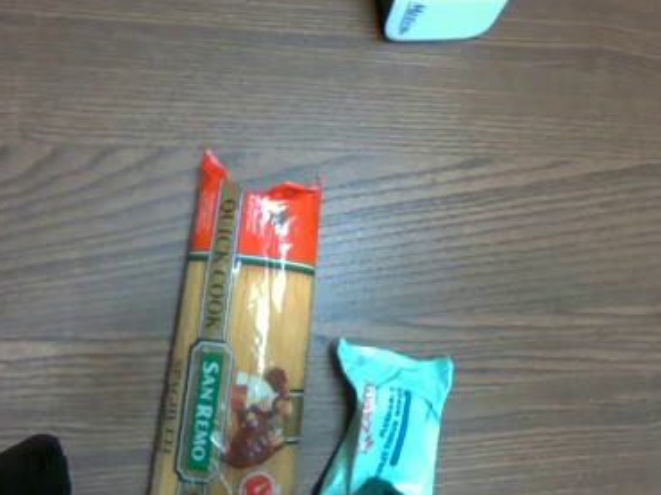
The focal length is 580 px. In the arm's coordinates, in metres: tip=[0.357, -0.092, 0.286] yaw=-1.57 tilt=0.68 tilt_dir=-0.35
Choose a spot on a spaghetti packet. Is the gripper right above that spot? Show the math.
Spaghetti packet: pixel (236, 377)
Going straight down, the gripper lands at: (241, 396)
Offset right in the image ≈ -0.003 m
Offset up in the image ≈ 0.011 m
Image right, in the arm's axes = (cos(yaw), sin(yaw)) = (cos(-1.57), sin(-1.57)) = (0.001, -1.000)
Image up, in the arm's axes = (-sin(yaw), cos(yaw)) = (1.000, 0.001)
Move = offset right * image right + offset up * image up = -0.003 * (0.001, -1.000) + 0.011 * (1.000, 0.001) = (0.011, 0.003) m
New position = tip + move = (0.357, -0.092) + (0.011, 0.003) = (0.368, -0.089) m
Length of the move = sqrt(0.011^2 + 0.003^2) = 0.011 m
Lined up (within 0.02 m)? 0.011 < 0.02, so yes
